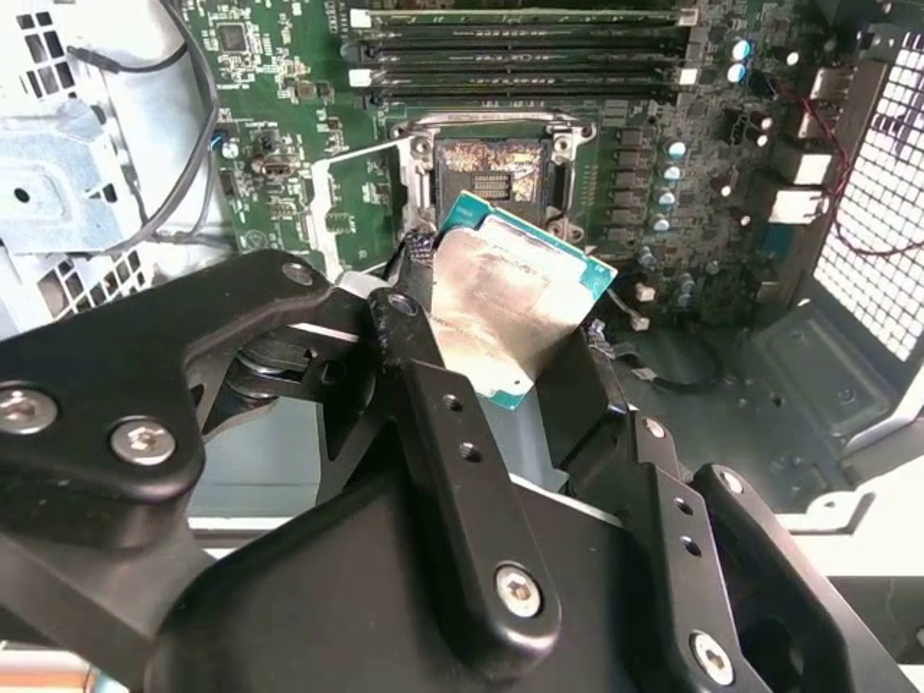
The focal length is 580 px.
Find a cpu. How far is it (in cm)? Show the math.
Location: (521, 296)
Edge pixels: (431, 268), (561, 339)
Size in the image = sqrt((561 - 431)**2 + (339 - 268)**2) = 148 px
Actual size ~ 3.7 cm
Distance from the camera = focal length * actual size / size in the image = 580 * 3.7 / 148 = 14.5 cm
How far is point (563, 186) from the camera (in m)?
0.299
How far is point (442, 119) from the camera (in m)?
0.281
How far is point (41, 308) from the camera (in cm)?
25.5
